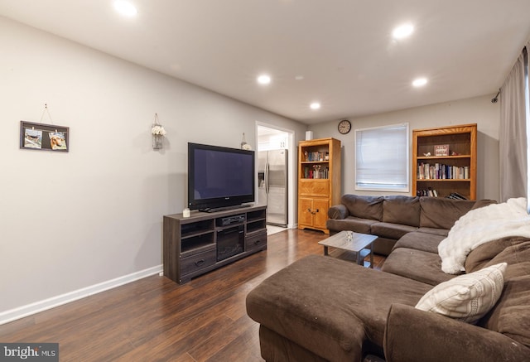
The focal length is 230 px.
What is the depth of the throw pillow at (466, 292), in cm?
91.7
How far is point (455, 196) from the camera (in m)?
3.783
